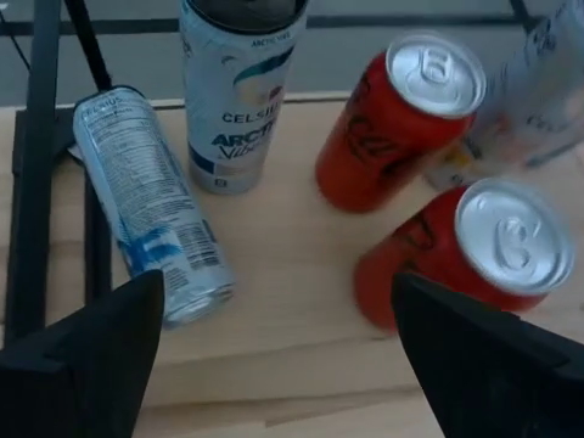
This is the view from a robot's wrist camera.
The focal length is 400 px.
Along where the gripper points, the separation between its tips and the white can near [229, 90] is 9.4 centimeters.
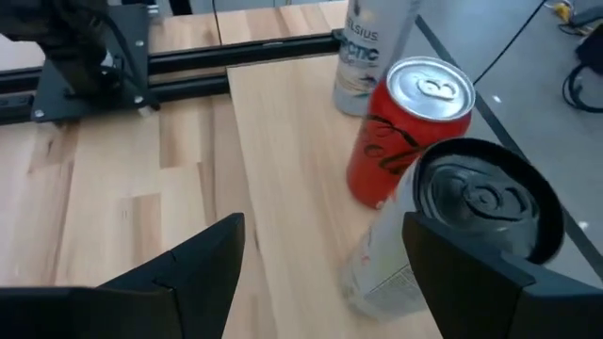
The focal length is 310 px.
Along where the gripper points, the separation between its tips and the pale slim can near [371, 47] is 17.9 centimeters.
